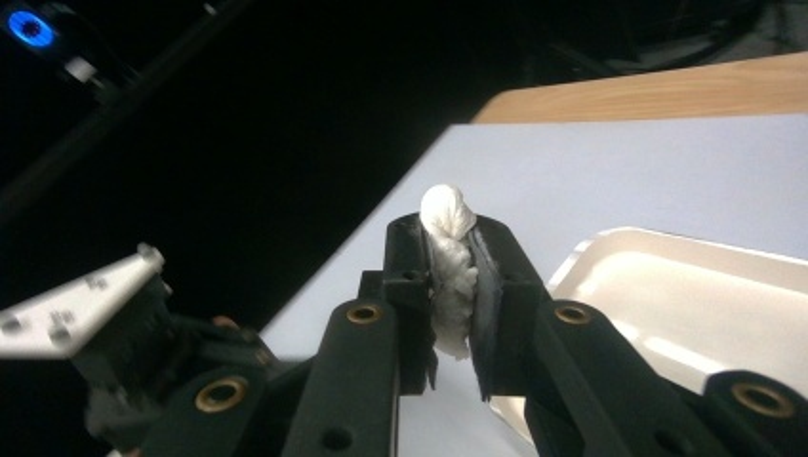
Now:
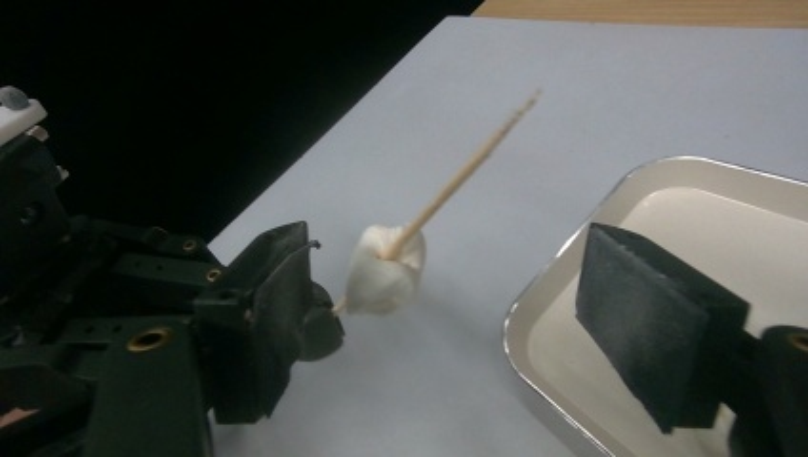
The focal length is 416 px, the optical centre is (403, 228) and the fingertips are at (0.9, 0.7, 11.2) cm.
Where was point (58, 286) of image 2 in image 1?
[167, 368]
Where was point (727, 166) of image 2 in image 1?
[653, 233]
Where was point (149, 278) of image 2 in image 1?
[221, 360]
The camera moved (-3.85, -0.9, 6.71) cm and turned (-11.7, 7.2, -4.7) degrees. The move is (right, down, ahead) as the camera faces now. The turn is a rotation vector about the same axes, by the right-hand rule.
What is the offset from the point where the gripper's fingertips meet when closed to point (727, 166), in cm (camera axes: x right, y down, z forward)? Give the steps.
Match in image 1: (653, 233)
Lens distortion: small
Corrected for the turn = (653, 233) rotated by (11.7, -7.2, 4.7) degrees = (591, 167)
Disparity in x = 591 - 727 = -136 px
Pixels from centre = 591 - 403 = 188 px
Depth = (focal length · move right - pixels from centre · move ahead) / disparity = (416 · (-3.85) - 188 · 6.71) / (-136) = (-1601.6 - 1261.48) / (-136) = -2863.08 / (-136) = 21.1 cm
Right of the camera = (x - centre x) · depth / focal length = (727 - 403) · 21.1 / 416 = 16.4 cm
Down from the camera = (y - centre y) · depth / focal length = (166 - 228) · 21.1 / 416 = -3.1 cm
From the fingertips = (right, down, depth) - fingertips = (16.4, -3.1, 21.1) - (0.9, 0.7, 11.2) = (15.5, -3.8, 9.9) cm
Would the fingertips close on that exact spot? no
